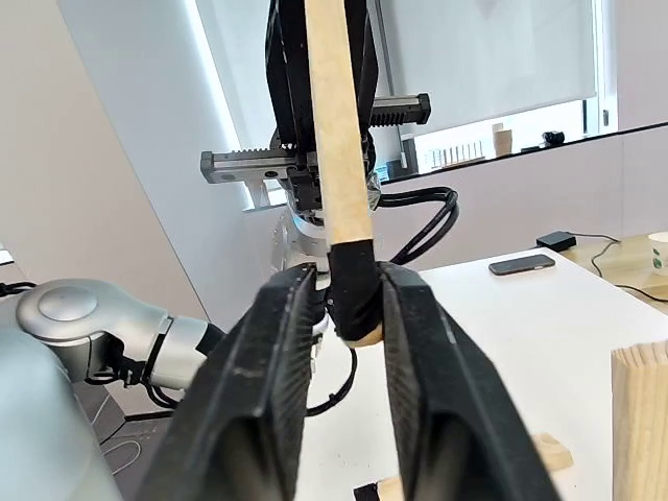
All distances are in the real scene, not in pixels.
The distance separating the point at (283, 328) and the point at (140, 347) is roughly 28.8 cm.
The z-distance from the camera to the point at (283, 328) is 6.4 cm.
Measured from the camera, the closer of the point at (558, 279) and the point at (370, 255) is the point at (370, 255).
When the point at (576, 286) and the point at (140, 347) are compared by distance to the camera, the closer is the point at (140, 347).
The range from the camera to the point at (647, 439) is 16.8 cm.
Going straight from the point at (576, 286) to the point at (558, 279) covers 4.9 cm.
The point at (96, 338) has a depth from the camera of 27.2 cm.
